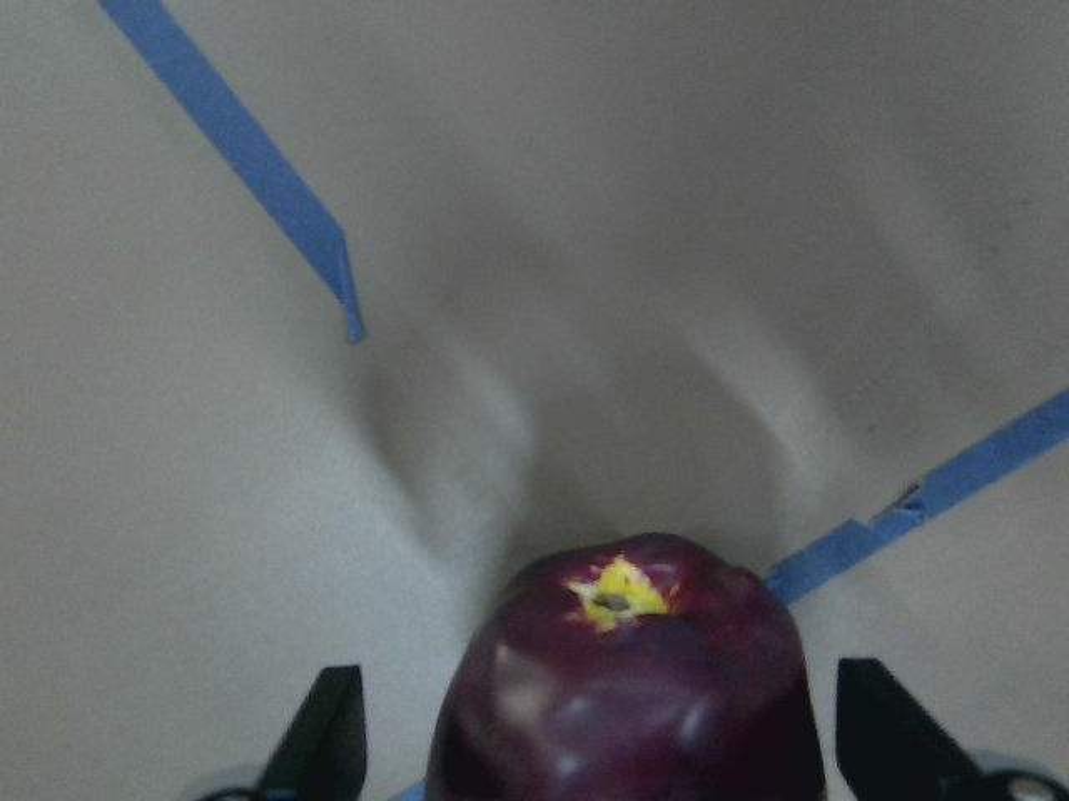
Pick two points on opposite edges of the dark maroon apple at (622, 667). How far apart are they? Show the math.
True size ≈ 6.6 cm
Edges: (458, 667), (804, 667)
Size in pixels = 804 - 458 = 346 px
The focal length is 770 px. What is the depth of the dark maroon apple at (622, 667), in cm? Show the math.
Depth = focal length × true size / size in pixels = 770 × 6.6 / 346 = 14.7 cm
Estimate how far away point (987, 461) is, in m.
0.16
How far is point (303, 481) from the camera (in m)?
0.17
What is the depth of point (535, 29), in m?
0.14
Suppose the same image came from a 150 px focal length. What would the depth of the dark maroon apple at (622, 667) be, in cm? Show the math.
Depth = focal length × true size / size in pixels = 150 × 6.6 / 346 = 2.9 cm
